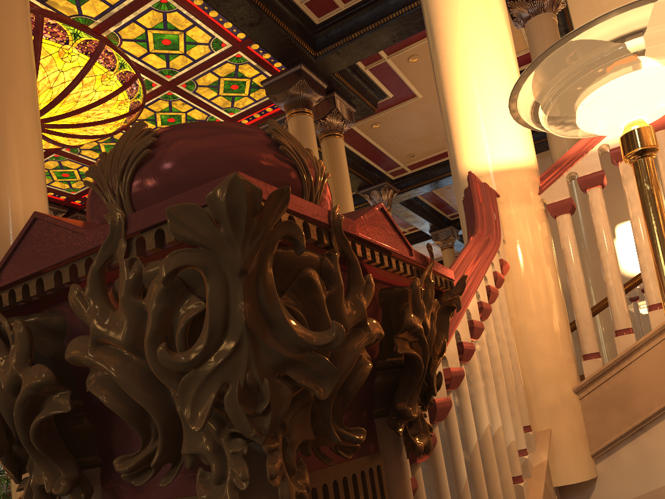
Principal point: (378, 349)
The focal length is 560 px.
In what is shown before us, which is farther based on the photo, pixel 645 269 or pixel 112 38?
pixel 112 38

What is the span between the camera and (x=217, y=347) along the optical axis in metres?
0.44

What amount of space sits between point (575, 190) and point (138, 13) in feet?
17.5

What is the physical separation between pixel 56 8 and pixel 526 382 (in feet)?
22.7

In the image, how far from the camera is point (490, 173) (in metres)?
2.21

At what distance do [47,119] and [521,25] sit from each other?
5.96 meters

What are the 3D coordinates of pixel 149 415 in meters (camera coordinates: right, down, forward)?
(-0.19, 0.06, 0.49)

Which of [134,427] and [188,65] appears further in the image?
[188,65]

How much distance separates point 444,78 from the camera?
2.35m

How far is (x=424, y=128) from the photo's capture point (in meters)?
10.3

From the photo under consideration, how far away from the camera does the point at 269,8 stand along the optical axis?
642 cm

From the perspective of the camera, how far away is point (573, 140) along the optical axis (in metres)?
6.23

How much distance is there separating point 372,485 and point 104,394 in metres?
0.33

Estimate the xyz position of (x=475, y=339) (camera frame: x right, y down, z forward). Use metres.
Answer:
(0.28, -0.03, 1.60)

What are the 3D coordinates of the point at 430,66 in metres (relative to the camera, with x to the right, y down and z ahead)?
(0.74, -4.22, 8.41)

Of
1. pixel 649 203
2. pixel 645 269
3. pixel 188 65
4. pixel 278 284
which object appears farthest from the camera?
pixel 188 65

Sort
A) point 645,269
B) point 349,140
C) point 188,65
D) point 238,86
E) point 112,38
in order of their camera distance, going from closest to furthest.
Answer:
point 645,269, point 112,38, point 188,65, point 238,86, point 349,140

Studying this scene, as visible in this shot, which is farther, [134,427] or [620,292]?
[620,292]

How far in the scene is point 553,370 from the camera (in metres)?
2.12

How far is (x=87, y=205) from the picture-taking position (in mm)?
633

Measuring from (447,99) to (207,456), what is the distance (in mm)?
2225

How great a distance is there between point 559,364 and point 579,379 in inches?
5.4

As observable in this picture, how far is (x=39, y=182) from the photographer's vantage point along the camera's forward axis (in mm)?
3846
